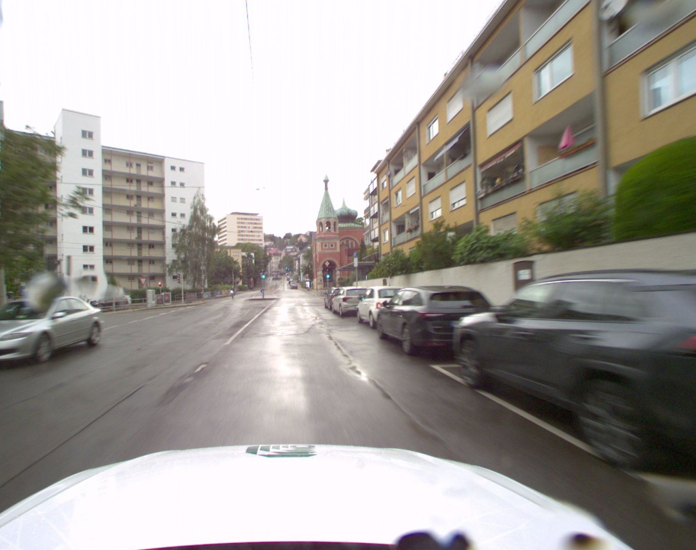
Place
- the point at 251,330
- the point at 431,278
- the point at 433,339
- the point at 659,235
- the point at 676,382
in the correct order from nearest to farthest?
the point at 676,382, the point at 433,339, the point at 659,235, the point at 251,330, the point at 431,278

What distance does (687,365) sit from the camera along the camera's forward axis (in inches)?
137

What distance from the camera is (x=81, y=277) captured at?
4832 cm

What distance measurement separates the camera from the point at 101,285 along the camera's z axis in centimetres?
5618

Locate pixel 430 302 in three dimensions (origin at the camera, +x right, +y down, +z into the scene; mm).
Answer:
(1591, 567, 9135)

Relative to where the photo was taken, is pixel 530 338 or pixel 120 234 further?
pixel 120 234

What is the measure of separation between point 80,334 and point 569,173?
17.8 metres

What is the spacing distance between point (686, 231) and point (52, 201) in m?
15.5

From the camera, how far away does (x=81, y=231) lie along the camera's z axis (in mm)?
54722

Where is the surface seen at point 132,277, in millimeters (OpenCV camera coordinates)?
(-36058, 396, 65288)

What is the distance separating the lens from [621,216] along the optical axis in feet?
36.3

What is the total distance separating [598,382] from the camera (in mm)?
4456

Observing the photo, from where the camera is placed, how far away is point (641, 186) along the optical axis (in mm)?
10634

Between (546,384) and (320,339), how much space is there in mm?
8712

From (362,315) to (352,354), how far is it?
676 cm

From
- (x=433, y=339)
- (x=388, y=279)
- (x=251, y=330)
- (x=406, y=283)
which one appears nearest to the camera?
(x=433, y=339)

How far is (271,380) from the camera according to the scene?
7.25m

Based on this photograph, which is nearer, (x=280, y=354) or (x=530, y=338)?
(x=530, y=338)

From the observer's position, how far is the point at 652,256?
9.92 m

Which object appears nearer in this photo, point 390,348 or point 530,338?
point 530,338

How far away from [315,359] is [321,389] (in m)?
2.68

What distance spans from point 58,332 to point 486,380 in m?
9.00

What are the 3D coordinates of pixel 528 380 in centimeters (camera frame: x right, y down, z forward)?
(196, 118, 520)
